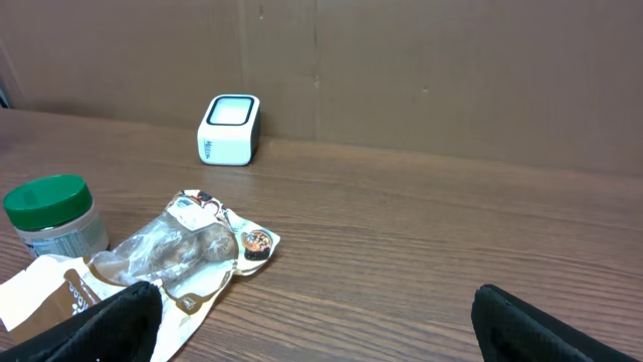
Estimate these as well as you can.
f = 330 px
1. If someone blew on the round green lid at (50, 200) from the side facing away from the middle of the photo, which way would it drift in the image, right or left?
right
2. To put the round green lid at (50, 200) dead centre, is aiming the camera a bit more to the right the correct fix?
no
